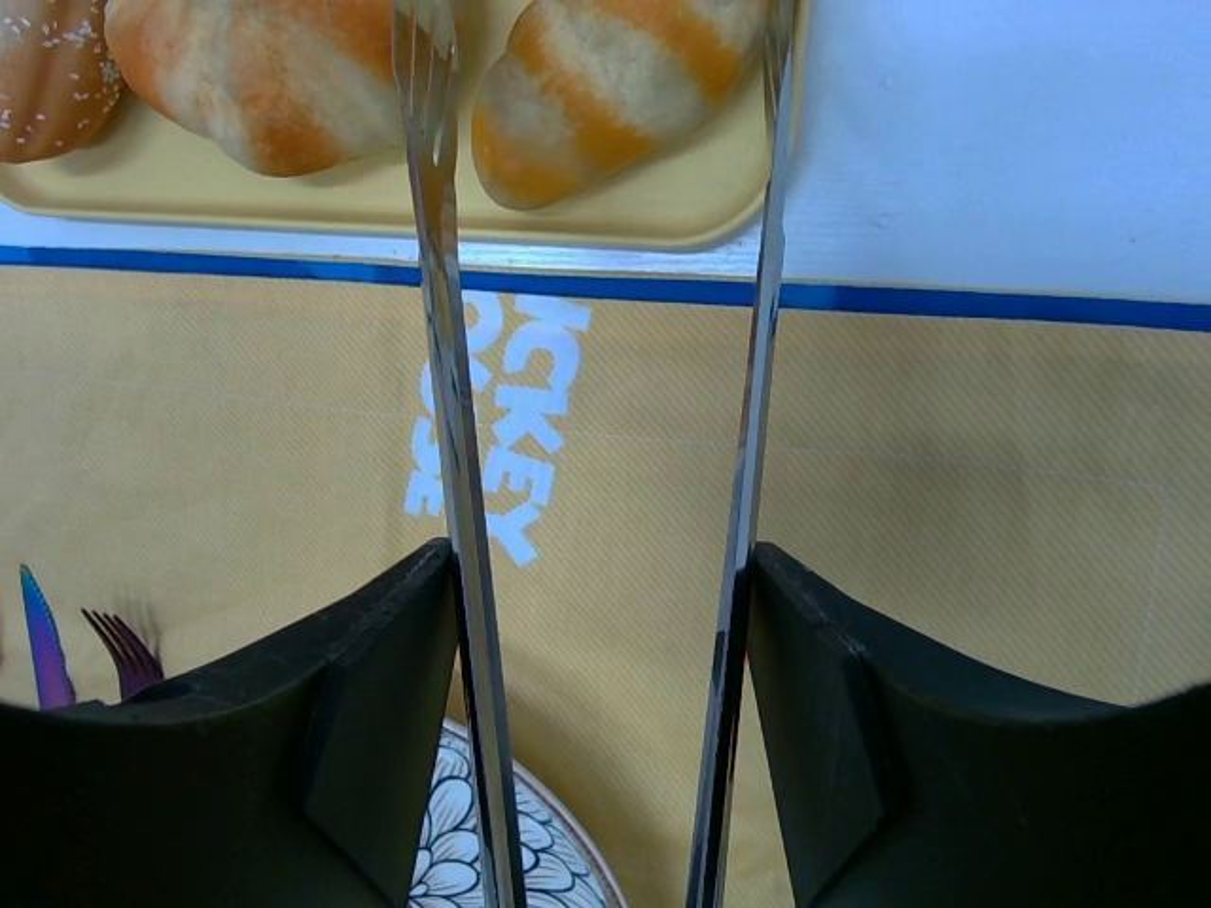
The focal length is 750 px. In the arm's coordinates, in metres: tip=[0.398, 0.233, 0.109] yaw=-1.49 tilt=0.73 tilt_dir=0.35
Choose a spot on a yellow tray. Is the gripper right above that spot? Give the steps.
Yellow tray: pixel (644, 212)
Spot straight below the gripper: (674, 467)
Offset right in the picture ≈ -0.009 m
Offset up in the picture ≈ 0.081 m
Picture right, in the arm's axes = (cos(yaw), sin(yaw)) = (cos(-1.49), sin(-1.49)) = (0.081, -0.997)
Picture up, in the arm's axes = (-sin(yaw), cos(yaw)) = (0.997, 0.081)
Move = offset right * picture right + offset up * picture up = -0.009 * (0.081, -0.997) + 0.081 * (0.997, 0.081) = (0.080, 0.016) m
Goal = tip + move = (0.398, 0.233) + (0.080, 0.016) = (0.478, 0.249) m
Length of the move = sqrt(0.080^2 + 0.016^2) = 0.082 m
Lined up (within 0.02 m)? 0.082 >= 0.02, so no
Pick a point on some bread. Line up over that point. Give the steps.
Bread: pixel (606, 97)
Spot straight below the gripper: (674, 467)
Offset right in the picture ≈ -0.013 m
Offset up in the picture ≈ 0.106 m
Picture right, in the arm's axes = (cos(yaw), sin(yaw)) = (cos(-1.49), sin(-1.49)) = (0.081, -0.997)
Picture up, in the arm's axes = (-sin(yaw), cos(yaw)) = (0.997, 0.081)
Move = offset right * picture right + offset up * picture up = -0.013 * (0.081, -0.997) + 0.106 * (0.997, 0.081) = (0.105, 0.022) m
Goal = tip + move = (0.398, 0.233) + (0.105, 0.022) = (0.503, 0.255) m
Length of the move = sqrt(0.105^2 + 0.022^2) = 0.107 m
Already lined up (within 0.02 m)? 0.107 >= 0.02, so no
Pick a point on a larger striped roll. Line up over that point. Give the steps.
Larger striped roll: pixel (267, 78)
Spot straight below the gripper: (674, 467)
Offset right in the picture ≈ -0.108 m
Offset up in the picture ≈ 0.115 m
Picture right, in the arm's axes = (cos(yaw), sin(yaw)) = (cos(-1.49), sin(-1.49)) = (0.081, -0.997)
Picture up, in the arm's axes = (-sin(yaw), cos(yaw)) = (0.997, 0.081)
Move = offset right * picture right + offset up * picture up = -0.108 * (0.081, -0.997) + 0.115 * (0.997, 0.081) = (0.106, 0.117) m
Goal = tip + move = (0.398, 0.233) + (0.106, 0.117) = (0.504, 0.350) m
Length of the move = sqrt(0.106^2 + 0.117^2) = 0.158 m
Already lined up (within 0.02 m)? 0.158 >= 0.02, so no
